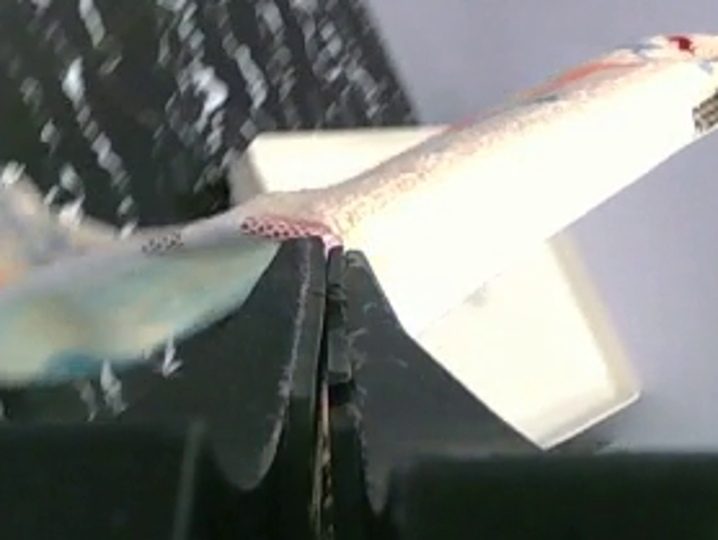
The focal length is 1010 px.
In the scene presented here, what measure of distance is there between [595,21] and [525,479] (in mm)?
958

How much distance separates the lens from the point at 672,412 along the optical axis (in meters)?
0.958

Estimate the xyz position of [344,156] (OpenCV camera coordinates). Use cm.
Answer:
(-1.2, -9.5, 82.5)

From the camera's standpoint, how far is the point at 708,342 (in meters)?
0.926

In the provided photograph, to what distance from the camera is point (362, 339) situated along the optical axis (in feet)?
0.336

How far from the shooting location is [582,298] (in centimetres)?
98.5

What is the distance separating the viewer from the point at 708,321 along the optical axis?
0.922 meters

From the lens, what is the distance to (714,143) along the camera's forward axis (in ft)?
2.915

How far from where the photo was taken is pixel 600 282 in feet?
3.212

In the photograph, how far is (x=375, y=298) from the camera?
11.7cm

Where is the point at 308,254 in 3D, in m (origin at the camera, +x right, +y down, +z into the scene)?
(-0.007, -0.002, 0.135)

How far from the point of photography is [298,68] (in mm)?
881

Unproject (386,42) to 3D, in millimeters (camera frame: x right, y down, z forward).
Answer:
(27, -229, 995)
